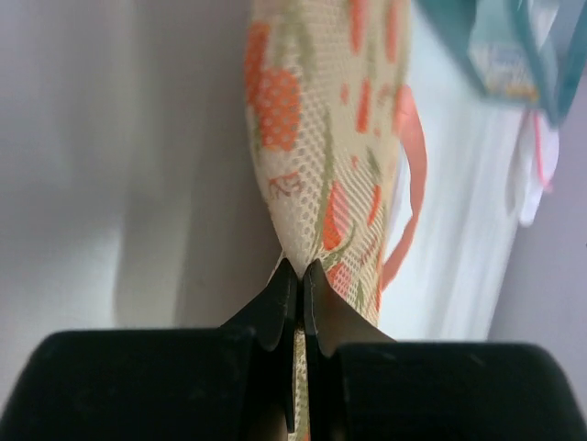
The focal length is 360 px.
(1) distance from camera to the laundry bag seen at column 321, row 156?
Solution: 15.3 centimetres
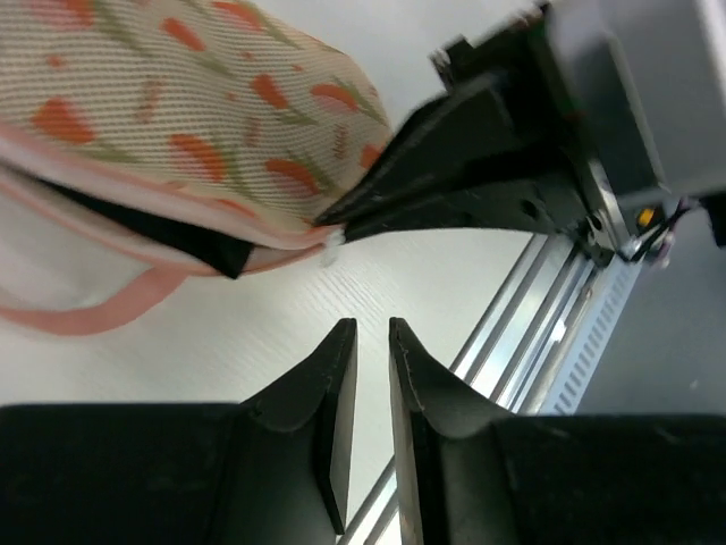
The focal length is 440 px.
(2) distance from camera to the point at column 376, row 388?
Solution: 30.6 centimetres
